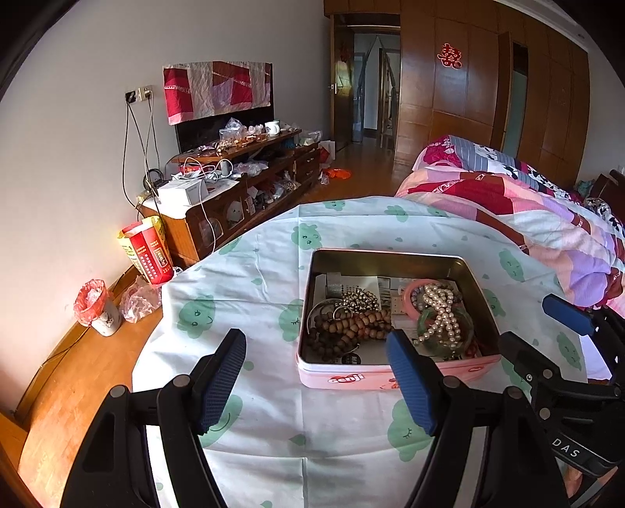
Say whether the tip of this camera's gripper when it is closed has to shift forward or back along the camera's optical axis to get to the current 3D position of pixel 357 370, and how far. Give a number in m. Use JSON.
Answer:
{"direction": "forward", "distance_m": 0.039}

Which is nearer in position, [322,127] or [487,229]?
[487,229]

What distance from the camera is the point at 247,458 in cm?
13.9

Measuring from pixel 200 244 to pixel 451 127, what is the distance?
286.0 cm

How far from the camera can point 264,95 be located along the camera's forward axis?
1415 mm

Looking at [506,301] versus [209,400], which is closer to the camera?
[209,400]

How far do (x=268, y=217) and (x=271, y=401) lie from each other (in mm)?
1467

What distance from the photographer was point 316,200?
6.074 feet

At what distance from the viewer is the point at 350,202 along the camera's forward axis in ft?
1.482

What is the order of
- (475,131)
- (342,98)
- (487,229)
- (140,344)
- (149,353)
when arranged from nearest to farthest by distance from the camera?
(149,353), (487,229), (140,344), (475,131), (342,98)

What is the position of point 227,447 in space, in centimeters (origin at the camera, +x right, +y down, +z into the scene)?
(-7.0, 14.2, 14.2)

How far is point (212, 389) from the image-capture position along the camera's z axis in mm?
72

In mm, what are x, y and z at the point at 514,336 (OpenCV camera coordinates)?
(129, 44, 111)

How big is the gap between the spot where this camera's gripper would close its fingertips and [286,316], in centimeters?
13.5

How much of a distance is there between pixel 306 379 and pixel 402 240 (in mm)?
272

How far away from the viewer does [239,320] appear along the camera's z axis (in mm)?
248

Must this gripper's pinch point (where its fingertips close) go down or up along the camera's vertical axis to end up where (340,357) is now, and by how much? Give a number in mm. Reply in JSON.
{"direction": "down", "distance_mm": 51}

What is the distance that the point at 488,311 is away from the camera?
0.665ft

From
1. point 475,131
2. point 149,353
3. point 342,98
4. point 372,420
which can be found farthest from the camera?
point 342,98

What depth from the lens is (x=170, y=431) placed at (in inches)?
1.85

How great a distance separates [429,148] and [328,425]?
1.784 meters

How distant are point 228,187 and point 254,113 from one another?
82.2cm

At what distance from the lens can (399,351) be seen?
0.095 metres

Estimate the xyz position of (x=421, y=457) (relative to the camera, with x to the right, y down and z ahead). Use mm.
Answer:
(89, 157, 139)

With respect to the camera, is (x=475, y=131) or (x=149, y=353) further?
(x=475, y=131)

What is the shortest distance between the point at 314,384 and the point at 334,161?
9.569 ft

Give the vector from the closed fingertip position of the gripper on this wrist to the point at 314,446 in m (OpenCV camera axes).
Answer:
(0.000, 0.108, 0.025)
